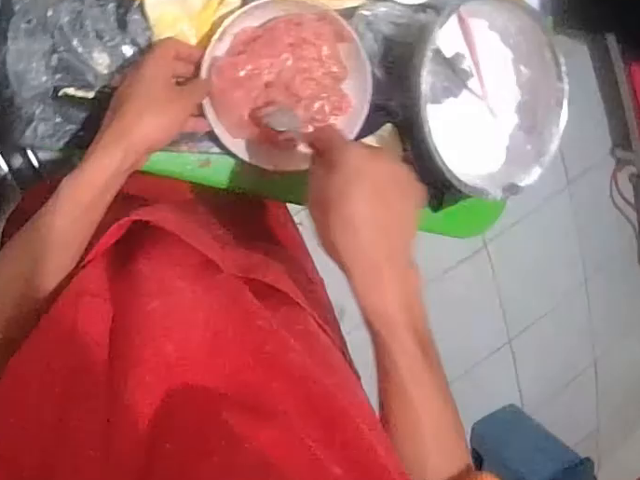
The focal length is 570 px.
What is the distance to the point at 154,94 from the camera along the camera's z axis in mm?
443

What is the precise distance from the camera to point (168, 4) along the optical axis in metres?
0.509

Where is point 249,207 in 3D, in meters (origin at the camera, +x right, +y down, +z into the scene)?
(-0.088, -0.040, 0.713)

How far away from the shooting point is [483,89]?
64.5 centimetres

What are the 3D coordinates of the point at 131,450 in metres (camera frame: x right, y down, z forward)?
(-0.085, 0.101, 0.247)

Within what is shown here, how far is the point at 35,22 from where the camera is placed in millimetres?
482

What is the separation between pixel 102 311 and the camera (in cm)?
35.3

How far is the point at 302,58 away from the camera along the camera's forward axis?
52.9 centimetres

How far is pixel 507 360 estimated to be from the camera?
205.1 cm

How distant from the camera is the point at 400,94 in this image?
0.633 metres

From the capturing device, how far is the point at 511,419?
2.029 metres
